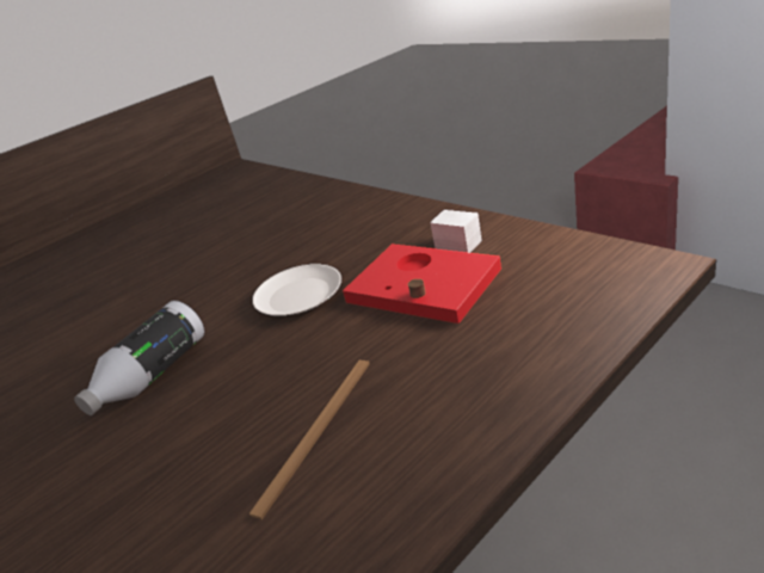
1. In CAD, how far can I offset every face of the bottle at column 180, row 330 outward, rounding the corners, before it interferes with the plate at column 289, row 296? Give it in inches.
Approximately 3.2 in
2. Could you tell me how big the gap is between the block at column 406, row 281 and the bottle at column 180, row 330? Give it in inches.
Approximately 7.9 in
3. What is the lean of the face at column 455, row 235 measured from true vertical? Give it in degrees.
Approximately 0°
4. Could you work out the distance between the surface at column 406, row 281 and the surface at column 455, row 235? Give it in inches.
Approximately 4.8 in
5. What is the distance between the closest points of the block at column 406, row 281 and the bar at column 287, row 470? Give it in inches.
Approximately 4.2 in
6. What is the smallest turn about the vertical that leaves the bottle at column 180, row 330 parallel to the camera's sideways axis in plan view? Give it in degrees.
Approximately 61°
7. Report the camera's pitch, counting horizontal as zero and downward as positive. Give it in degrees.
Approximately 31°
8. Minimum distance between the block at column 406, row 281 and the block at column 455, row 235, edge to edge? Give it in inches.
Approximately 1.1 in
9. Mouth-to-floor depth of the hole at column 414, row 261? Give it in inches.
Approximately 0.5 in
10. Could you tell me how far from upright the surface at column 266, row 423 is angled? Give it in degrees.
Approximately 90°
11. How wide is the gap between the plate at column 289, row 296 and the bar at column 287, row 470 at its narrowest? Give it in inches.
Approximately 5.7 in
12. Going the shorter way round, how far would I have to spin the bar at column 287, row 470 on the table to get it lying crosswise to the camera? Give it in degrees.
Approximately 64°
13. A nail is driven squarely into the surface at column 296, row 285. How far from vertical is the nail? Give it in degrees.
Approximately 1°
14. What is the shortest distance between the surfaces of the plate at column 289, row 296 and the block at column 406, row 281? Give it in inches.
Approximately 0.7 in
